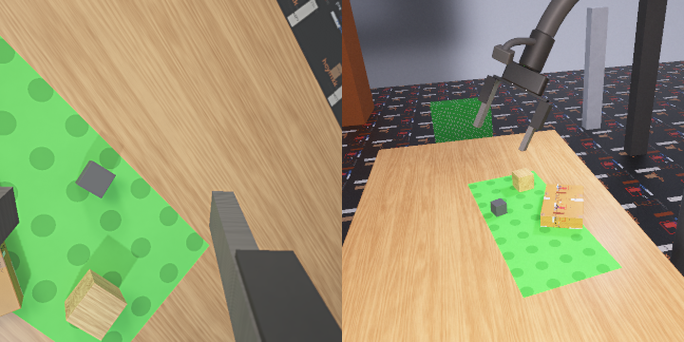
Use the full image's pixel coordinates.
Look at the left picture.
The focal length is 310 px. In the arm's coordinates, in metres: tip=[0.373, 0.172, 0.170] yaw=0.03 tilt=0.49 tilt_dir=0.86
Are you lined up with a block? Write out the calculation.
Block: at (95, 179)
Going straight down, the gripper lands at: (84, 182)
Offset right in the picture: about 0.011 m
Offset up in the picture: about 0.004 m
Picture right, in the arm's axes = (cos(yaw), sin(yaw)) = (cos(0.03), sin(0.03)) = (1.000, 0.030)
Picture up, in the arm's axes = (-sin(yaw), cos(yaw)) = (-0.030, 1.000)
Move = offset right * picture right + offset up * picture up = 0.011 * (1.000, 0.030) + 0.004 * (-0.030, 1.000) = (0.011, 0.004) m
Target = tip + move = (0.373, 0.172) + (0.011, 0.004) = (0.384, 0.176) m
Length of the move = sqrt(0.011^2 + 0.004^2) = 0.012 m
Lined up (within 0.02 m)? 0.012 < 0.02, so yes
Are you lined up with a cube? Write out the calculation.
Cube: at (94, 305)
Going straight down, the gripper lands at: (84, 182)
Offset right in the picture: about 0.011 m
Offset up in the picture: about -0.129 m
Picture right, in the arm's axes = (cos(yaw), sin(yaw)) = (cos(0.03), sin(0.03)) = (1.000, 0.030)
Picture up, in the arm's axes = (-sin(yaw), cos(yaw)) = (-0.030, 1.000)
Move = offset right * picture right + offset up * picture up = 0.011 * (1.000, 0.030) + (-0.129) * (-0.030, 1.000) = (0.015, -0.129) m
Target = tip + move = (0.373, 0.172) + (0.015, -0.129) = (0.388, 0.043) m
Length of the move = sqrt(0.015^2 + (-0.129)^2) = 0.130 m
Lined up (within 0.02 m)? 0.130 >= 0.02, so no
